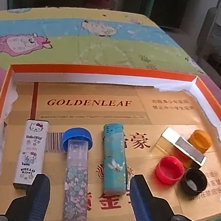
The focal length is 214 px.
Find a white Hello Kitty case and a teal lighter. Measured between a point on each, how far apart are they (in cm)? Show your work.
White Hello Kitty case: pixel (31, 153), depth ≈ 20.1 cm
Teal lighter: pixel (114, 160), depth ≈ 20.9 cm
Offset across the image ≈ 8.2 cm
Depth offset = 20.9 − 20.1 = 0.8 cm
Straight-line distance = √(offset across the image² + depth offset²) = √(8.2² + 0.8²) = 8.2 cm
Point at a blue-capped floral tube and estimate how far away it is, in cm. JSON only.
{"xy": [76, 181], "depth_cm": 17.8}
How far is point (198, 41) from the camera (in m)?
1.71
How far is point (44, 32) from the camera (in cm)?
44.0
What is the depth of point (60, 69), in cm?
29.0
